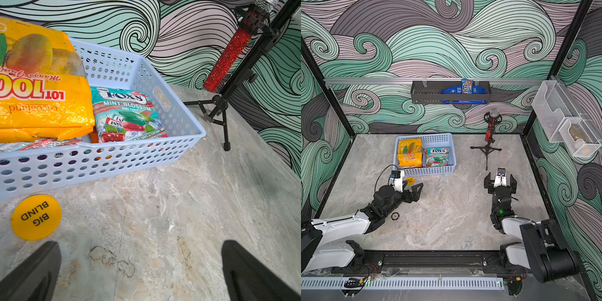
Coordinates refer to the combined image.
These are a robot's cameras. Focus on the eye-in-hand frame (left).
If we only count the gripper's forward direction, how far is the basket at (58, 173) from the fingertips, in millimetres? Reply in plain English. The forward distance from the fingertips along the gripper's axis to the basket at (58, 173) is 104 mm.
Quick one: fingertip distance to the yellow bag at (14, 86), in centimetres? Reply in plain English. From the fingertips, the distance to the yellow bag at (14, 86) comes to 19.1 cm.
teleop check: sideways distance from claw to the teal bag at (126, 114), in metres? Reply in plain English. The left/right gap between the gripper fingers and the teal bag at (126, 114) measures 0.025 m left.
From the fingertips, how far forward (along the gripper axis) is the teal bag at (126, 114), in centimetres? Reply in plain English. The teal bag at (126, 114) lies ahead of the gripper tips, along the gripper axis, by 23.6 cm.
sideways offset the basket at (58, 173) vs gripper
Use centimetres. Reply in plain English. The arm's lateral step to align the jaws with the basket at (58, 173) is 9.6 cm left.
